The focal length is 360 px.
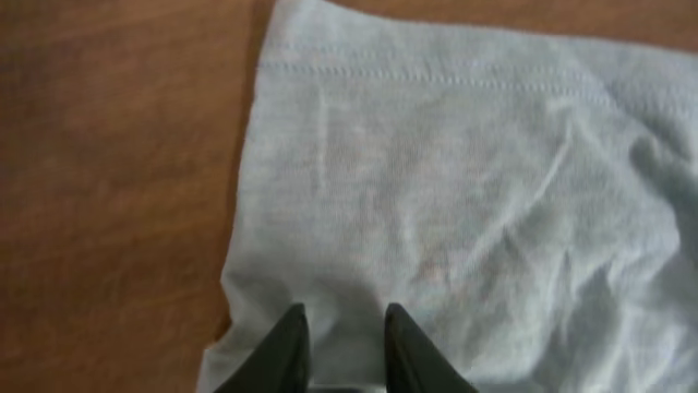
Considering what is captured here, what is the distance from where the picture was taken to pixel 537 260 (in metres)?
0.102

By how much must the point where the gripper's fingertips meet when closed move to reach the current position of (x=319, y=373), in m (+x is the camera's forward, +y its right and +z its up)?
(0.000, -0.007, -0.014)

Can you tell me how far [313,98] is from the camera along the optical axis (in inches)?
4.19

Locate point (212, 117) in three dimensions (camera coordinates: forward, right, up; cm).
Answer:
(10.4, -4.1, 2.4)

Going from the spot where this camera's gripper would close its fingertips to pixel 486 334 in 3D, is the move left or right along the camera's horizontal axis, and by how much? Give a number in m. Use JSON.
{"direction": "right", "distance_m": 0.039}

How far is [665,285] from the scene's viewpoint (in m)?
0.102

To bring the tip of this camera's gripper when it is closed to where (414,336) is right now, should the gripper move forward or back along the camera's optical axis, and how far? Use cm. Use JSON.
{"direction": "back", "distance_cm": 2.2}

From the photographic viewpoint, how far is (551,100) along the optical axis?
0.359 feet

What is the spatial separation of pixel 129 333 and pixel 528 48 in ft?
0.472

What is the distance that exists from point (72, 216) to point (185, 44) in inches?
2.34

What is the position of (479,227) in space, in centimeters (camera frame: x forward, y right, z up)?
(10.4, 3.8, -0.9)

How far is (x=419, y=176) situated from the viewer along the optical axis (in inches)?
4.14

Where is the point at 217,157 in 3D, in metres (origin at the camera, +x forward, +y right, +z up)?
(0.102, -0.038, 0.011)

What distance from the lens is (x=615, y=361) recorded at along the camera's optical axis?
9.7 centimetres

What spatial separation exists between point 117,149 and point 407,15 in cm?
9.7

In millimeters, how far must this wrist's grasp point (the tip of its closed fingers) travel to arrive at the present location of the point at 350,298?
7

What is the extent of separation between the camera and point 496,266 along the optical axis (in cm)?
10.1

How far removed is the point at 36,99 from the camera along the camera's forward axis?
0.334 feet

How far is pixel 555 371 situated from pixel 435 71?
3.66 inches

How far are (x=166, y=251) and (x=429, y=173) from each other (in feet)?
0.257

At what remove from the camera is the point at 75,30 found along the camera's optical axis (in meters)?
0.105
